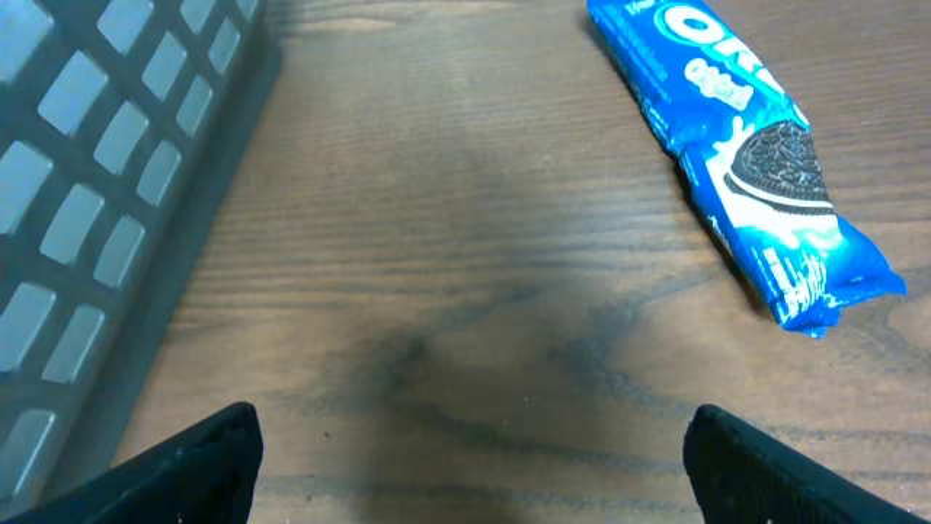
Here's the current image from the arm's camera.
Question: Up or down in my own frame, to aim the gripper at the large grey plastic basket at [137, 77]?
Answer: up

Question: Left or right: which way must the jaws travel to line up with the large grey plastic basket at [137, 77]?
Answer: left

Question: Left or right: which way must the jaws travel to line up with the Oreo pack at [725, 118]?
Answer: right

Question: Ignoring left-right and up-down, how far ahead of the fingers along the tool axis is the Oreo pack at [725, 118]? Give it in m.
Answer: 0.134 metres

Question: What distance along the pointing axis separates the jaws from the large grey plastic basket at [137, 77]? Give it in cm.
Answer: 11.0 centimetres

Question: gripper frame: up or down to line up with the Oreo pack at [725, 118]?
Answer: up

